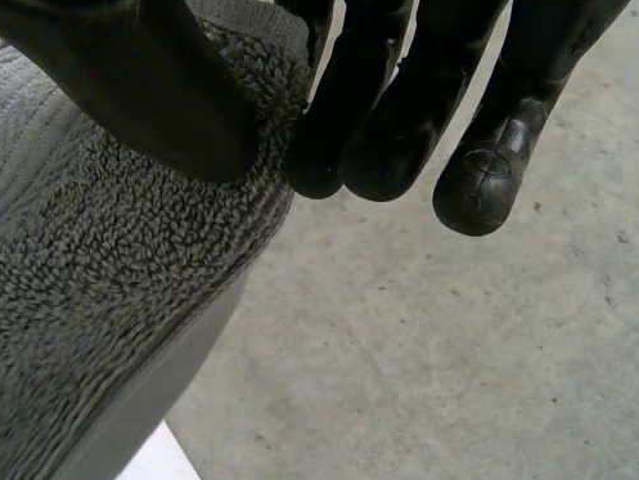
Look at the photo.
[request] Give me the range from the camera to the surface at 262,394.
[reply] 71.3 centimetres
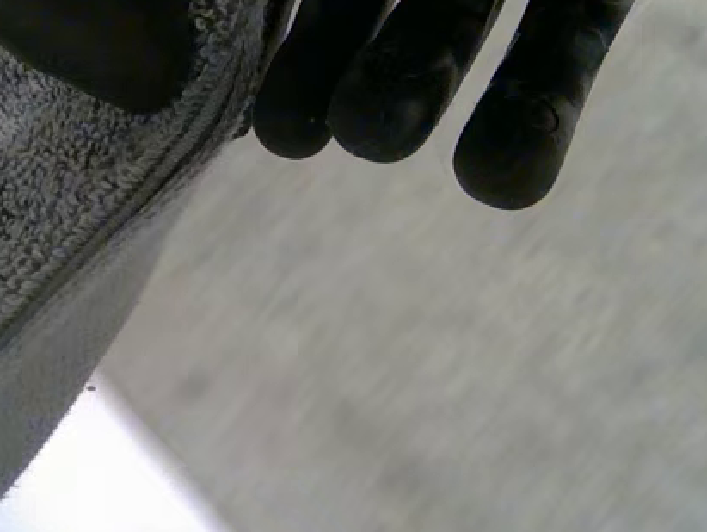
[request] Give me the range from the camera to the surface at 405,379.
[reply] 58.5 centimetres
